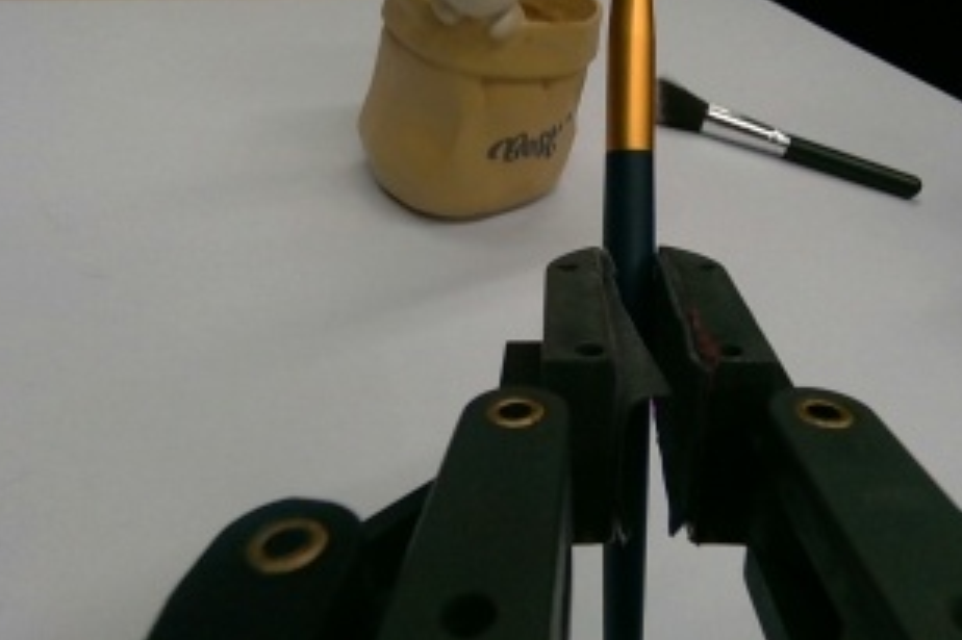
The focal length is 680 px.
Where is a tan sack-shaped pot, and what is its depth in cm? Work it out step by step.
Position in the image: (476, 95)
Edges: (378, 44), (583, 85)
Size in pixels = √((583 - 378)² + (85 - 44)²) = 209 px
True size ≈ 7.4 cm
Depth = focal length × true size / size in pixels = 680 × 7.4 / 209 = 24.1 cm
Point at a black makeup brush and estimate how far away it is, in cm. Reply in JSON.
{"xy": [782, 138], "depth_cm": 35.4}
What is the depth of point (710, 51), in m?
0.47
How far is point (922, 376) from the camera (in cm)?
24.7
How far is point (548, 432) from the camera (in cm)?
6.8
